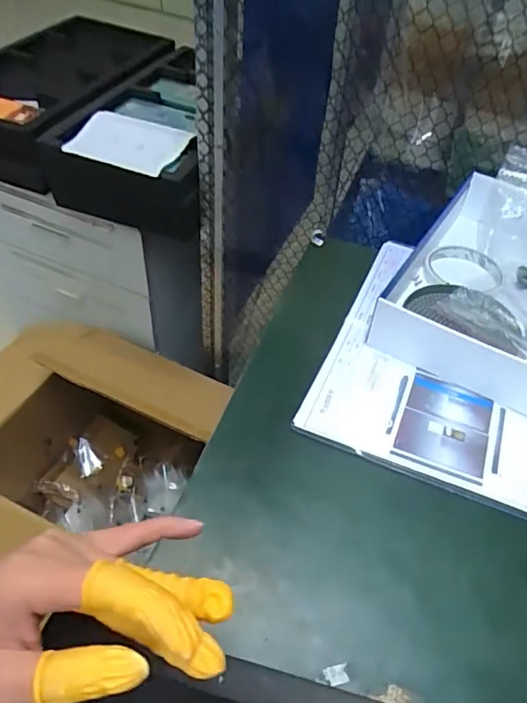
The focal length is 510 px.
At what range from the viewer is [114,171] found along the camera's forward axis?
2.797ft

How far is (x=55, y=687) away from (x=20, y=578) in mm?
44

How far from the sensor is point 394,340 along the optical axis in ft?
1.510

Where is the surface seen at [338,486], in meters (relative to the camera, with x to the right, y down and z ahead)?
(0.056, 0.101, 0.367)

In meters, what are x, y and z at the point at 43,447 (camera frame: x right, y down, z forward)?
(-0.457, 0.207, 1.089)

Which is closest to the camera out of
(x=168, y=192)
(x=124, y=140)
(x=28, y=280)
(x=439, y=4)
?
(x=439, y=4)

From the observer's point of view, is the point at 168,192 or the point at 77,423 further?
the point at 77,423

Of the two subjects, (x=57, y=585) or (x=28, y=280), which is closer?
(x=57, y=585)

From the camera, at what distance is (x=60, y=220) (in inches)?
39.48

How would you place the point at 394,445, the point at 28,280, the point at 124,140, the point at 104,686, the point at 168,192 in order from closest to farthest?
the point at 104,686 → the point at 394,445 → the point at 168,192 → the point at 124,140 → the point at 28,280

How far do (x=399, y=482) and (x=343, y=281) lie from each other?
24.8 cm

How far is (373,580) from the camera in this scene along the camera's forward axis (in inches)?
12.41

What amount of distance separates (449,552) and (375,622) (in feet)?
0.226

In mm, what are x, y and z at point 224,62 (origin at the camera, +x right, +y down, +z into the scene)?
(-54, -421, 809)

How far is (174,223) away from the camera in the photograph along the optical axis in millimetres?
835

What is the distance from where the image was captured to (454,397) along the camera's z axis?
0.432 m

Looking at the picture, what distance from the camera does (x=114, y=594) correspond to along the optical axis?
19.6 centimetres

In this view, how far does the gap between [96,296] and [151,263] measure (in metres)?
0.207

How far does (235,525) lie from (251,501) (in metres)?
0.021

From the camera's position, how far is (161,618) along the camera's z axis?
7.60 inches

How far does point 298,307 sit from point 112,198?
0.497m

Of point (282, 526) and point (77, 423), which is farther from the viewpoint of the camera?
point (77, 423)

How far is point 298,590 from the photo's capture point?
1.048 ft
